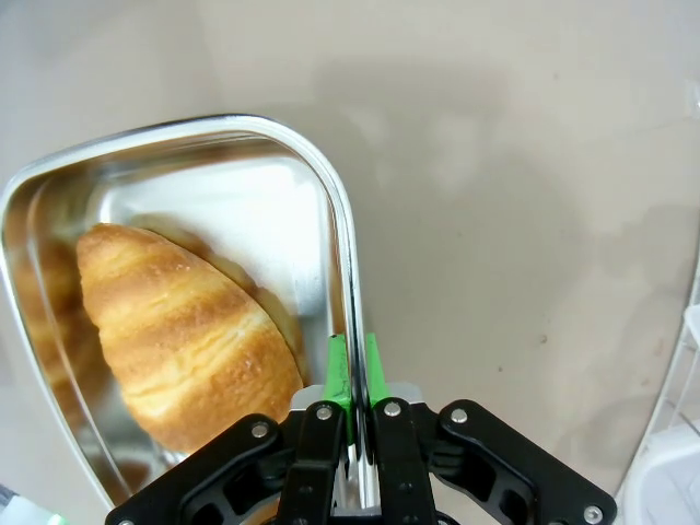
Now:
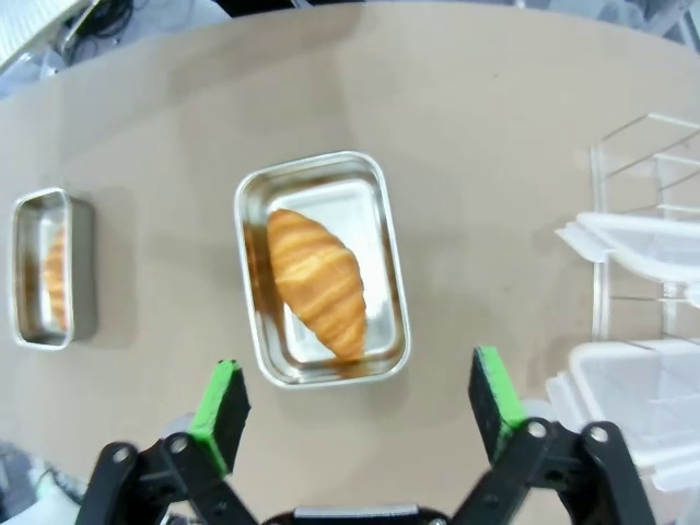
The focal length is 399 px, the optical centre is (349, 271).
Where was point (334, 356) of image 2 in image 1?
hidden
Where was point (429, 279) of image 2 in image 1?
[402, 329]
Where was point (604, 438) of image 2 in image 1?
on the gripper
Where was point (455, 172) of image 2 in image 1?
[459, 109]
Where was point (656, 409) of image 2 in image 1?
out of view
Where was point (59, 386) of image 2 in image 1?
out of view
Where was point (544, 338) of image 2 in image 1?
[590, 406]
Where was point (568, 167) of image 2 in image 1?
[675, 114]
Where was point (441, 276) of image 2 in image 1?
[425, 323]
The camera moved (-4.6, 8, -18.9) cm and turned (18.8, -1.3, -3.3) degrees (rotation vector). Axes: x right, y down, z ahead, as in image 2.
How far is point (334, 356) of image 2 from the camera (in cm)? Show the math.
Match in image 1: hidden, so can't triangulate
Estimated depth ≈ 36.6 cm
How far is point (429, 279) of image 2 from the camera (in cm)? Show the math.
Match in image 1: (402, 329)
Lens distortion: small
Corrected for the turn = (402, 329) rotated by (-18.8, 1.3, 3.3) degrees = (410, 479)
Parallax in y = 479 − 279 = 200 px
Pixels from centre = 479 − 271 = 208 px
Depth = (focal length × move down − pixels from centre × move ahead) / parallax = (399 × 8 − 208 × (-18.9)) / 200 = (3192 − (-3931.2)) / 200 = 7123.2 / 200 = 35.6 cm
